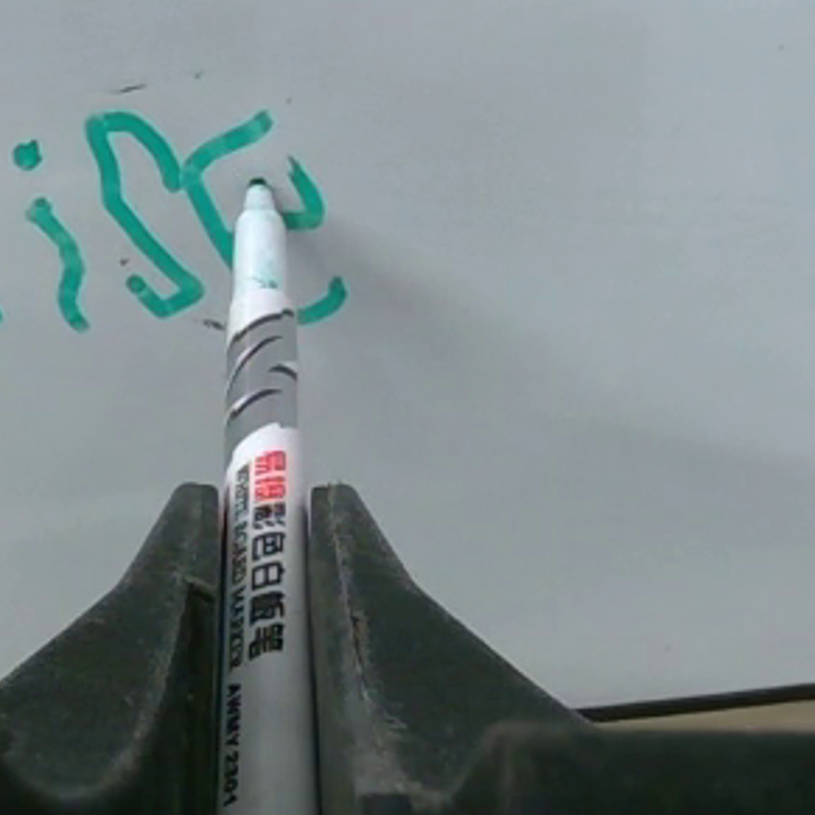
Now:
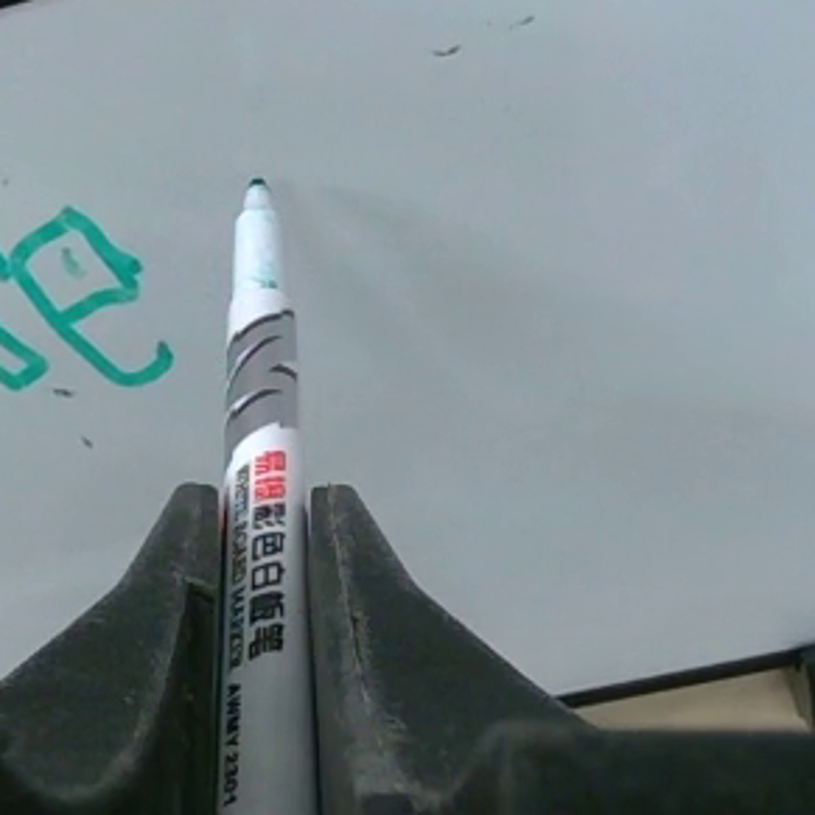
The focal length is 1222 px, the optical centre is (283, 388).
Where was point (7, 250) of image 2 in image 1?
[183, 155]
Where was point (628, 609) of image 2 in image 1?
[772, 613]
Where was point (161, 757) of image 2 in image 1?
on the gripper
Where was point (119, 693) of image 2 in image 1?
on the gripper
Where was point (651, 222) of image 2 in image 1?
out of view
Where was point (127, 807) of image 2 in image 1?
on the gripper
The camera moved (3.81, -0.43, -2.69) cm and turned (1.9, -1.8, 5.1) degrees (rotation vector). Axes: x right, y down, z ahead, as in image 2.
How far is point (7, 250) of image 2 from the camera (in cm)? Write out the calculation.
Same point in image 1: (183, 155)
Lens distortion: small
Without the rotation = (183, 155) rotated by (-1.9, 1.8, -5.1) degrees = (204, 205)
Disparity in x = 204 - 7 = 197 px
Pixels from centre = 204 - 283 = -79 px
Depth = (focal length * move right - pixels from centre * move ahead) / disparity = (1222 * 3.81 - (-79) * (-2.69)) / 197 = (4655.82 - 212.51) / 197 = 4443.31 / 197 = 22.6 cm
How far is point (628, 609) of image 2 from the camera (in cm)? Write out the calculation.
Same point in image 1: (772, 613)
Lens distortion: small
Without the rotation = (772, 613) rotated by (-1.9, 1.8, -5.1) degrees = (841, 611)
Disparity in x = 841 - 628 = 213 px
Pixels from centre = 841 - 283 = 558 px
Depth = (focal length * move right - pixels from centre * move ahead) / disparity = (1222 * 3.81 - 558 * (-2.69)) / 213 = (4655.82 - (-1501.02)) / 213 = 6156.84 / 213 = 28.9 cm
